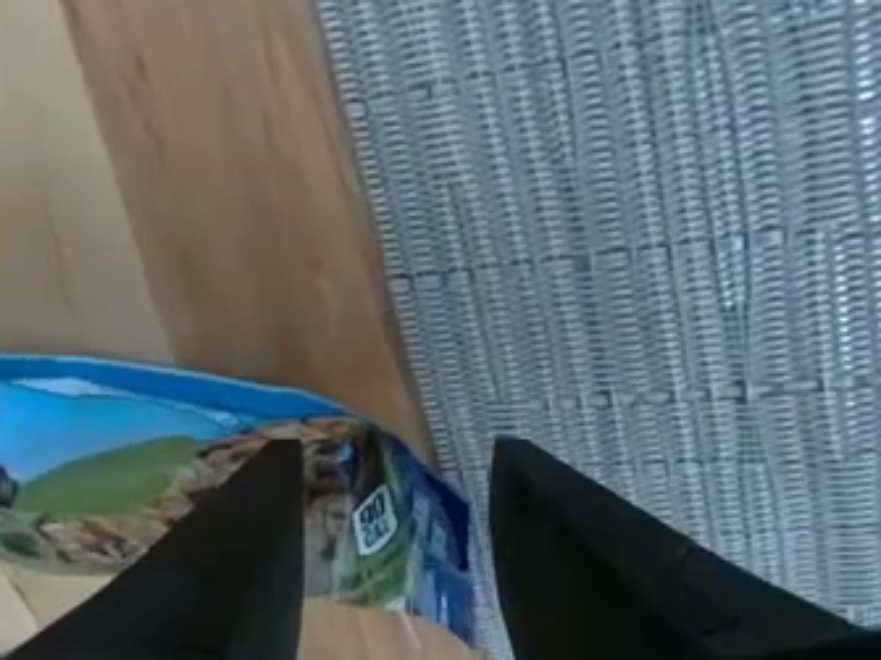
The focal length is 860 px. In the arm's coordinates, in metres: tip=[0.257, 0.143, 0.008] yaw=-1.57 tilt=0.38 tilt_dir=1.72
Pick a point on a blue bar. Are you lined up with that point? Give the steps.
Blue bar: at (377, 519)
Where the gripper would land: (434, 406)
Gap right in the picture ≈ -0.003 m
Gap up in the picture ≈ -0.010 m
Picture right, in the arm's axes = (cos(yaw), sin(yaw)) = (cos(-1.57), sin(-1.57)) = (0.001, -1.000)
Picture up, in the arm's axes = (-sin(yaw), cos(yaw)) = (1.000, 0.001)
Move = gap right * picture right + gap up * picture up = -0.003 * (0.001, -1.000) + (-0.010) * (1.000, 0.001) = (-0.010, 0.003) m
Target = tip + move = (0.257, 0.143) + (-0.010, 0.003) = (0.247, 0.146) m
Distance to move = sqrt((-0.010)^2 + 0.003^2) = 0.010 m
Lined up (within 0.02 m)? 0.010 < 0.02, so yes
